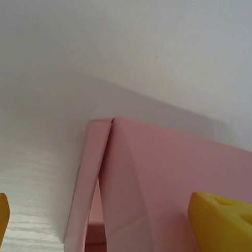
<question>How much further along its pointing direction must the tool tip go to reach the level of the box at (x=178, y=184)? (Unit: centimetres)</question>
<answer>2.1 cm</answer>
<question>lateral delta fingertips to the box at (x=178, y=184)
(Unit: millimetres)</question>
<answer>43 mm right</answer>
